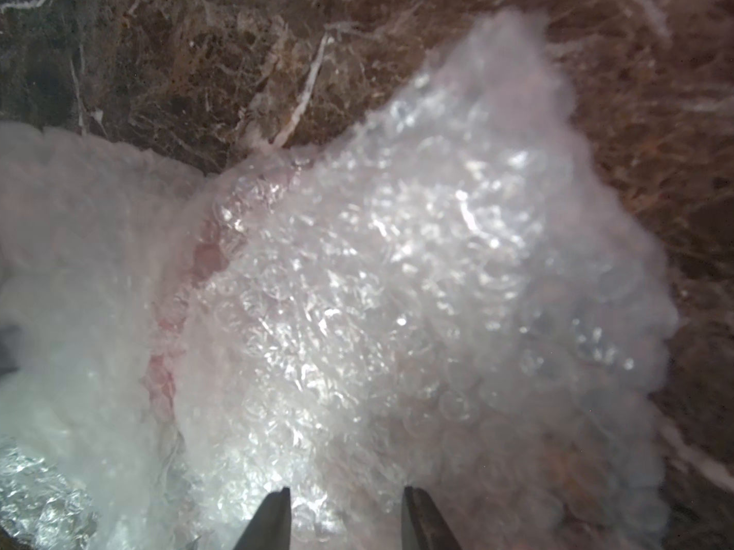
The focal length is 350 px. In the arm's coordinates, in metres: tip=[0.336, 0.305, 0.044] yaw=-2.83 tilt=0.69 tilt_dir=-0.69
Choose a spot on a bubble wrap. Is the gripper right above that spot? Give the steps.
Bubble wrap: pixel (364, 399)
Where the gripper would land: (371, 481)
Offset right in the image: about -0.002 m
Offset up in the image: about 0.026 m
Image right, in the arm's axes = (cos(yaw), sin(yaw)) = (cos(-2.83), sin(-2.83)) = (-0.952, -0.307)
Image up, in the arm's axes = (-sin(yaw), cos(yaw)) = (0.307, -0.952)
Move = offset right * image right + offset up * image up = -0.002 * (-0.952, -0.307) + 0.026 * (0.307, -0.952) = (0.010, -0.024) m
Target = tip + move = (0.336, 0.305) + (0.010, -0.024) = (0.346, 0.281) m
Length of the move = sqrt(0.010^2 + (-0.024)^2) = 0.026 m
Lined up (within 0.02 m)? 0.026 >= 0.02, so no
